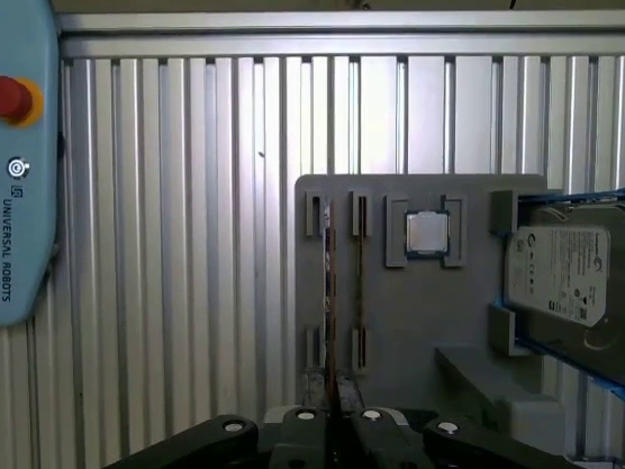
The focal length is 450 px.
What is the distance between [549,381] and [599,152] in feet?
0.651

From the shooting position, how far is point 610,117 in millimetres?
377

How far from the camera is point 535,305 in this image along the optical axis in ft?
1.051

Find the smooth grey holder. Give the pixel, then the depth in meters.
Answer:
[418,340], 0.372 meters

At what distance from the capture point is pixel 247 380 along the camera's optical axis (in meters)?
0.375

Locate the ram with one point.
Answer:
(329, 306)

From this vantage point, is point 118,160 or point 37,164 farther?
point 118,160

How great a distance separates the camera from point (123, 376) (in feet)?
1.229

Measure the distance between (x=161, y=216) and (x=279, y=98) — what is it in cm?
13.9

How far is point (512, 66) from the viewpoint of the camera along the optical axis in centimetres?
37.2

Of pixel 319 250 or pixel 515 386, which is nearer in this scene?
pixel 515 386

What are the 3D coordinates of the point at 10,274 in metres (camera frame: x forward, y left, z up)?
(0.331, 0.233, -0.031)

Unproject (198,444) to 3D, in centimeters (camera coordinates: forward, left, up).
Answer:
(9.6, 2.5, -4.6)

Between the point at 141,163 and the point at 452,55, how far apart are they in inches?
10.81

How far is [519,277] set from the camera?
0.342m

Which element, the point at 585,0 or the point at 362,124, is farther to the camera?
the point at 585,0

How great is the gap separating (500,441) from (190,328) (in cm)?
30.9

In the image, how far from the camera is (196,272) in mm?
371

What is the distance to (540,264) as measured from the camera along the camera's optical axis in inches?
12.44
